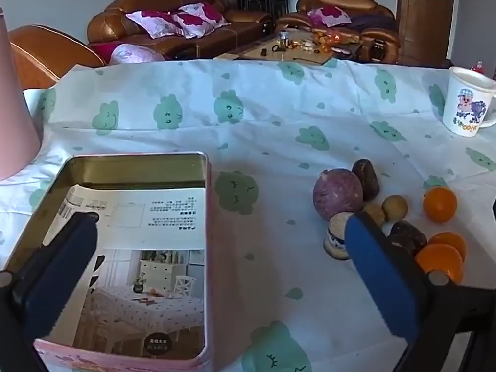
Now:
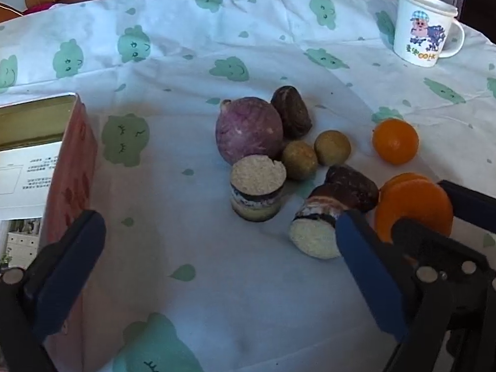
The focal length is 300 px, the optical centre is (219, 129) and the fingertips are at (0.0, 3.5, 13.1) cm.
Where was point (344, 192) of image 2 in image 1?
[406, 242]
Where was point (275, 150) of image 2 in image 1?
[358, 209]
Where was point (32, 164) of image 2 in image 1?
[154, 205]
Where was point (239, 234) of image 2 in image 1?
[332, 268]
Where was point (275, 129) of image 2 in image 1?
[359, 194]
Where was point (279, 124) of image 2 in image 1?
[361, 190]
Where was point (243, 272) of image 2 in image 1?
[335, 294]
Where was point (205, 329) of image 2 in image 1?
[310, 332]
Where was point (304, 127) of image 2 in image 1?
[374, 192]
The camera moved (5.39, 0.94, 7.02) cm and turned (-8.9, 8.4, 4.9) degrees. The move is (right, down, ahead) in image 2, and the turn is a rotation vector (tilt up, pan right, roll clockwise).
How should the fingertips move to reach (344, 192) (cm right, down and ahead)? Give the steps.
Same point in image 1: (406, 242)
Lens distortion: too large to triangulate
Depth by eye: about 15.3 cm
Right of the camera: about 6.9 cm
Down from the camera: about 3.5 cm
Offset = (right, down, depth) - fingertips = (6.9, 3.5, 15.3) - (0.0, 3.5, 13.1) = (6.9, 0.0, 2.2) cm
Is that point where the fingertips would close? no
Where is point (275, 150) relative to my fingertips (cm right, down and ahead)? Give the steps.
Same point in image 1: (358, 209)
Lens distortion: too large to triangulate
Depth by eye: about 19.5 cm
Right of the camera = (x - centre x) * depth / focal length = (275 - 219) * 19.5 / 300 = 3.6 cm
Down from the camera = (y - centre y) * depth / focal length = (150 - 129) * 19.5 / 300 = 1.4 cm
Offset = (right, down, depth) - fingertips = (3.6, 1.4, 19.5) - (0.0, 3.5, 13.1) = (3.6, -2.1, 6.4) cm
Is that point where the fingertips would close? no
